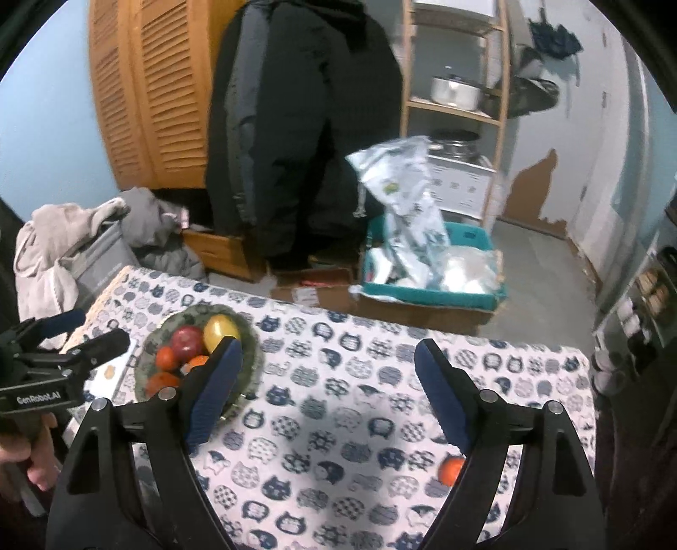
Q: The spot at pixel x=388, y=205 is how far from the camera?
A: Approximately 54 centimeters
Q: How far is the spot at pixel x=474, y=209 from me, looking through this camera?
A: Approximately 68 centimeters
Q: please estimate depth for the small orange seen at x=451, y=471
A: Approximately 24 centimeters
